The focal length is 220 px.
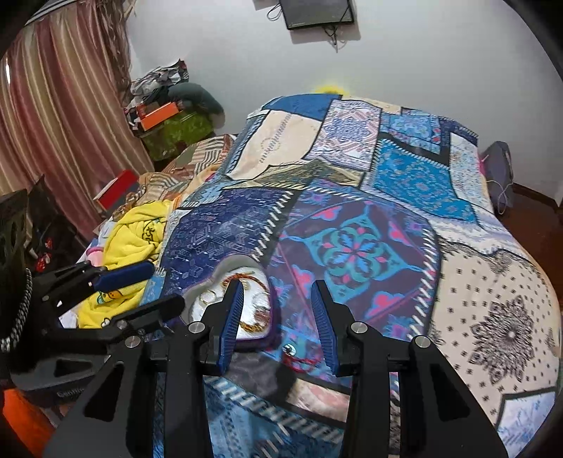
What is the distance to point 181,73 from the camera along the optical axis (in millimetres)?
1247

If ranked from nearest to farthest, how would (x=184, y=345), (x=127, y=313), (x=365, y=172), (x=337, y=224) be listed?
1. (x=184, y=345)
2. (x=127, y=313)
3. (x=337, y=224)
4. (x=365, y=172)

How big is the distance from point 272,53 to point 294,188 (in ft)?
4.301

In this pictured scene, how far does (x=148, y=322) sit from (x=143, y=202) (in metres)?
0.849

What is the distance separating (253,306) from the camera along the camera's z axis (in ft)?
0.655

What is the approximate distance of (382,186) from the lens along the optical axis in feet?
1.192

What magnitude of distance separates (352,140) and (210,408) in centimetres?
61.0

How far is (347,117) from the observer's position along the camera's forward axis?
56.2 centimetres

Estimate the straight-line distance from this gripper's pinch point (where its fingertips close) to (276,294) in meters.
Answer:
0.106

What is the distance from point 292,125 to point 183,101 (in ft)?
3.902

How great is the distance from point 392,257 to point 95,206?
1.937 meters

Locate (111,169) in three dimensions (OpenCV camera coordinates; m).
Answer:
(-1.368, -0.529, 1.391)

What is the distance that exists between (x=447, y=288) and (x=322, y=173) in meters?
0.268

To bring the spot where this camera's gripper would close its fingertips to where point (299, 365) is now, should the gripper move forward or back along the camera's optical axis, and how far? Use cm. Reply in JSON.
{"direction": "forward", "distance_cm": 4.7}

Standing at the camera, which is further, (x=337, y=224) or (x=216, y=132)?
(x=216, y=132)

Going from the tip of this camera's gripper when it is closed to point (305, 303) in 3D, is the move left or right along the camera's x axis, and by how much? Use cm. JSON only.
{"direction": "right", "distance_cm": 3.1}

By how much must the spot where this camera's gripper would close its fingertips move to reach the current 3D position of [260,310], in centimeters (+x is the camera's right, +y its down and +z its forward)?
(-1.4, 3.6, 6.5)

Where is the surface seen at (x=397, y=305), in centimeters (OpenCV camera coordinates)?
(12.5, 7.3, 18.6)

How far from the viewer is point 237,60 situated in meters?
1.152

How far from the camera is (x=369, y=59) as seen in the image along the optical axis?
858 mm

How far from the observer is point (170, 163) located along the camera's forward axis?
3.663 feet

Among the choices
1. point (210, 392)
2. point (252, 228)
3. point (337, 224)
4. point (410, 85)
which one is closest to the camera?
point (210, 392)

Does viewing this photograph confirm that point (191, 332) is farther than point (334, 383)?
No

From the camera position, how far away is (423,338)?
0.210 feet

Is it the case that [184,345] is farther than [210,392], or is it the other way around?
[210,392]

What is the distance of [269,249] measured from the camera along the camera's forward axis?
0.268m

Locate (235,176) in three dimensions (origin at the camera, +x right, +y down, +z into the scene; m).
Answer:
(-0.093, -0.134, 0.501)
